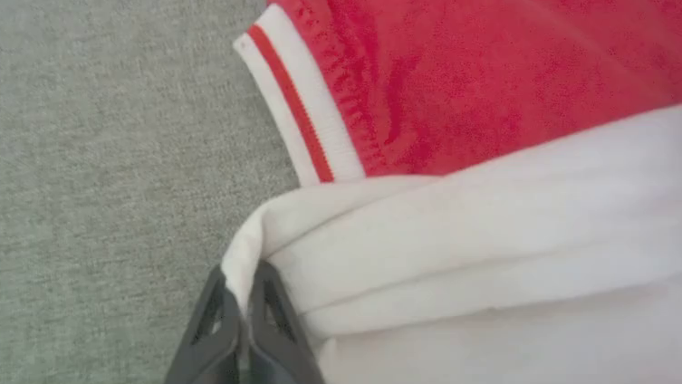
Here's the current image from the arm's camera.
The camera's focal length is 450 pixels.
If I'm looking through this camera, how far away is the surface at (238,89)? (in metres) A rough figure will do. 0.12 m
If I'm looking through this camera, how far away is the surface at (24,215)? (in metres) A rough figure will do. 0.10 m
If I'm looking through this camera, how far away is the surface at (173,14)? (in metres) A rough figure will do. 0.14 m
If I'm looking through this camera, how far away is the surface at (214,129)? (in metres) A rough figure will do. 0.12 m
